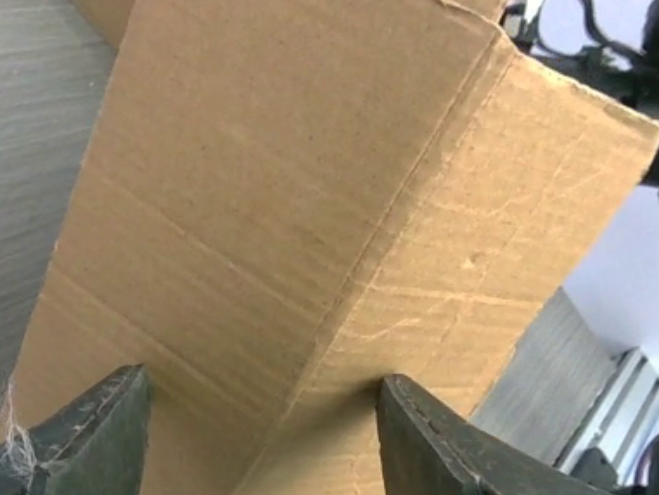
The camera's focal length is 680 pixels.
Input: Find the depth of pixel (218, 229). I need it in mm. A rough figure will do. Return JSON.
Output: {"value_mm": 138}
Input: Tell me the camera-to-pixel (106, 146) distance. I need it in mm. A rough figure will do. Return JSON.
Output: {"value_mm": 146}
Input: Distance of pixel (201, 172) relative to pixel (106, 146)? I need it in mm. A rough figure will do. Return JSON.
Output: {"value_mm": 25}
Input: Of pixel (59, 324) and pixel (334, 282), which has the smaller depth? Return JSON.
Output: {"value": "pixel (334, 282)"}
